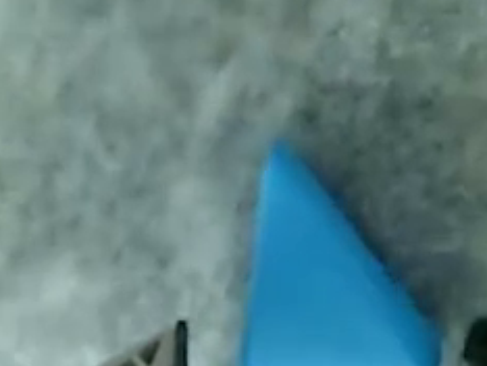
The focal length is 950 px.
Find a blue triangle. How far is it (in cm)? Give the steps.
Location: (336, 340)
Edge pixels: (249, 311), (437, 334)
Span in pixels = √((437 - 249)² + (334 - 311)²) = 189 px
True span ≈ 2.4 cm
Depth = focal length · true span / span in pixels = 950 · 2.4 / 189 = 12.1 cm
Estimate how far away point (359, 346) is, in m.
0.117
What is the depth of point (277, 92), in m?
0.108
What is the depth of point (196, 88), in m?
0.110
